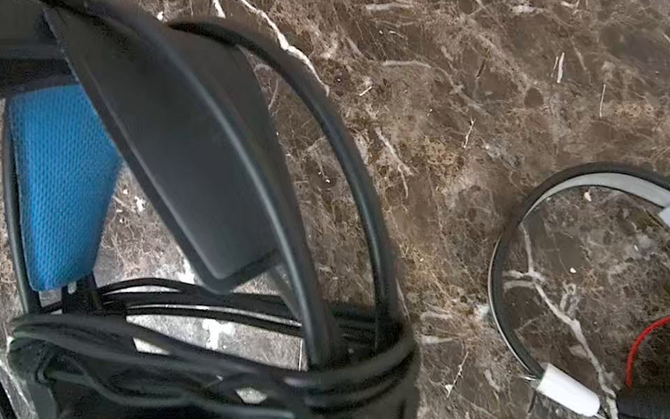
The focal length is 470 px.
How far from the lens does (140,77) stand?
0.404ft

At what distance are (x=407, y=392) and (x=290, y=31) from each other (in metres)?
0.359

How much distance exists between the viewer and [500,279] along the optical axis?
0.334 meters

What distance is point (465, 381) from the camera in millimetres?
359

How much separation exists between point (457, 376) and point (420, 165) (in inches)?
6.05

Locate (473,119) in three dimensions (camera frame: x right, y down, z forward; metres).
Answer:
(0.117, -0.071, 0.385)

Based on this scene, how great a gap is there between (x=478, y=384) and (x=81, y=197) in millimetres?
296

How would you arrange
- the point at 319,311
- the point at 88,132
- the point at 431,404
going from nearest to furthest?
the point at 319,311
the point at 88,132
the point at 431,404

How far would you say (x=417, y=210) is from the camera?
37.9 cm

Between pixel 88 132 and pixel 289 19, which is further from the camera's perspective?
pixel 289 19

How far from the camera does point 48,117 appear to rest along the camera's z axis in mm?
171

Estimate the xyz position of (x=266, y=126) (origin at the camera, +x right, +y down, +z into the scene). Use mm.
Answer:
(-18, -21, 122)

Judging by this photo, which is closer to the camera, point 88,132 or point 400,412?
point 400,412

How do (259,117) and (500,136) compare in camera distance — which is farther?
(500,136)

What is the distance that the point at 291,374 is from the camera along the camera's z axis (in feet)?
0.338

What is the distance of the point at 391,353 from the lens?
11.2 cm

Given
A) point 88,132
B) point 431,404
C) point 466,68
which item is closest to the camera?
point 88,132

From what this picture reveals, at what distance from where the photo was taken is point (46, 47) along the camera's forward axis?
132 millimetres

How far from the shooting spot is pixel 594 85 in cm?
38.0

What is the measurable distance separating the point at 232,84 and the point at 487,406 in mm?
317

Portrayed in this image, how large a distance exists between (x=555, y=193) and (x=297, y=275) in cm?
32.7

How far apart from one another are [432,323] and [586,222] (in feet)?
0.469

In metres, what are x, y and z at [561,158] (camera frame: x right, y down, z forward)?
(0.185, -0.040, 0.375)
